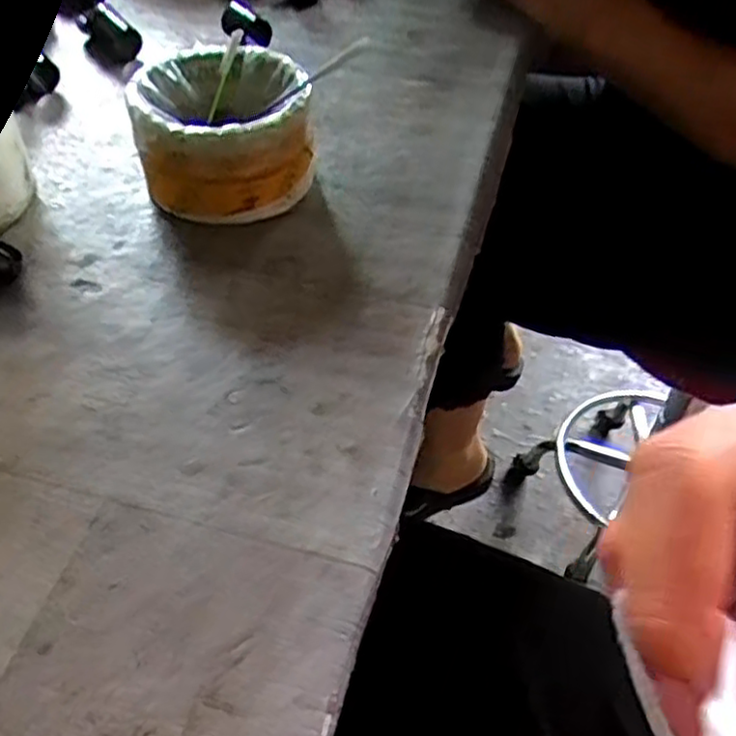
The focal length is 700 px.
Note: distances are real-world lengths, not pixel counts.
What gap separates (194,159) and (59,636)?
20.3cm

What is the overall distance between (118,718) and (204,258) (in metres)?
0.197

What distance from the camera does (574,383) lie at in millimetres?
1213

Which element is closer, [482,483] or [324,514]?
[324,514]

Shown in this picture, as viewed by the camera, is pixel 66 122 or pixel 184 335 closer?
pixel 184 335

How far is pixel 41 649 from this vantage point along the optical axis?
0.208 metres

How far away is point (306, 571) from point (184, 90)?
25.1 centimetres

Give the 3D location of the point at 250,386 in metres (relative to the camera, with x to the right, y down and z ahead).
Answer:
(-0.047, 0.007, 0.276)

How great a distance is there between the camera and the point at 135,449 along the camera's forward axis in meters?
0.255

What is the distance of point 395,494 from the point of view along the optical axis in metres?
0.249

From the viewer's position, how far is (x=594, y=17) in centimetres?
49.8

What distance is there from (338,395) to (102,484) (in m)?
0.092

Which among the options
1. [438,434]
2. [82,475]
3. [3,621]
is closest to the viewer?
[3,621]

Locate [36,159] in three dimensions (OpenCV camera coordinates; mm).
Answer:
(-176, -110, 369)

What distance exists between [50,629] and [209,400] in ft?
0.315

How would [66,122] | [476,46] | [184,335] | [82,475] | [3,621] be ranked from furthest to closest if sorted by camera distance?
1. [476,46]
2. [66,122]
3. [184,335]
4. [82,475]
5. [3,621]

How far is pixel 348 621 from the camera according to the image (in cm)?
21.8

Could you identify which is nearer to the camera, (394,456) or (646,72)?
(394,456)

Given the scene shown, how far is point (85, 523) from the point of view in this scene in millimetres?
235

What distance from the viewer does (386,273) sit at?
12.66 inches

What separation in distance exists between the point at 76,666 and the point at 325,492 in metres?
0.093

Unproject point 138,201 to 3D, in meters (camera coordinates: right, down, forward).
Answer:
(-0.116, -0.084, 0.352)

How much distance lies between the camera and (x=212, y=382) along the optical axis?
0.906 ft
